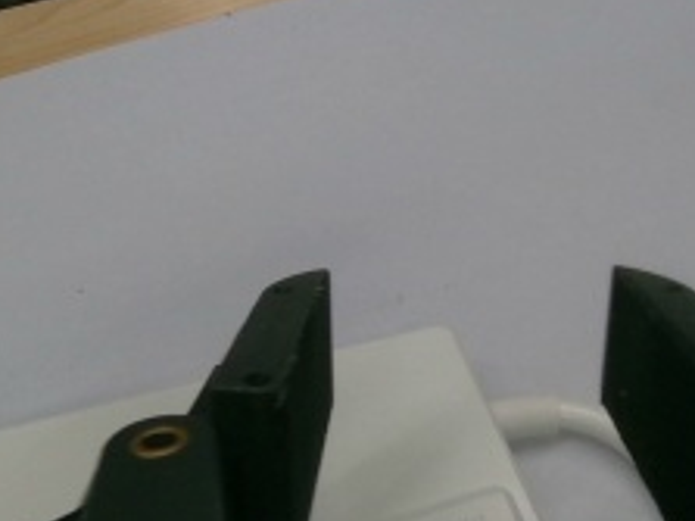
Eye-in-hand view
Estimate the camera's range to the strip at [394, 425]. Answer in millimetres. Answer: Roughly 144mm
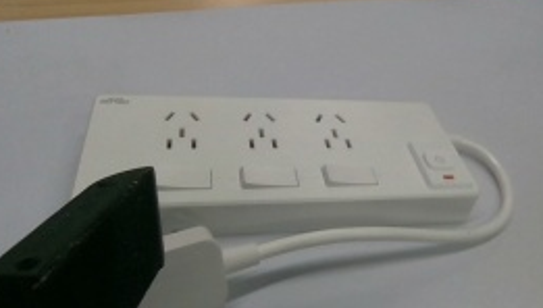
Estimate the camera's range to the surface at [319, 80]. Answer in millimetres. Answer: Roughly 355mm
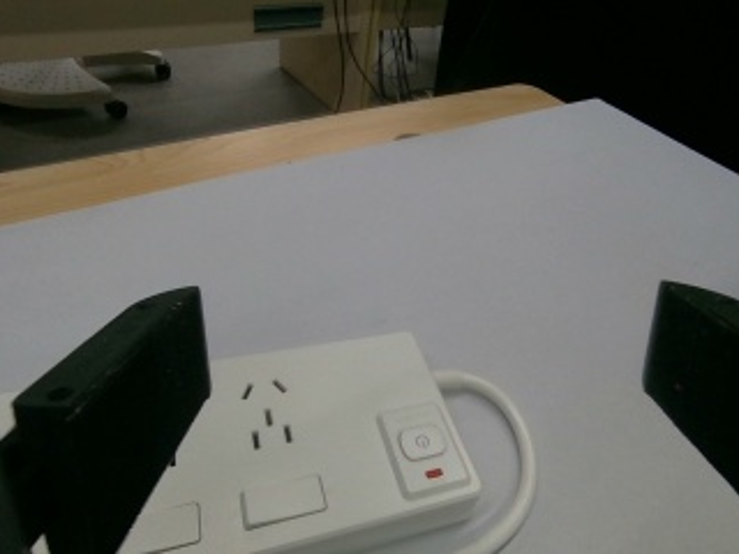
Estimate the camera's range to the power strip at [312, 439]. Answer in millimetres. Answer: Roughly 202mm
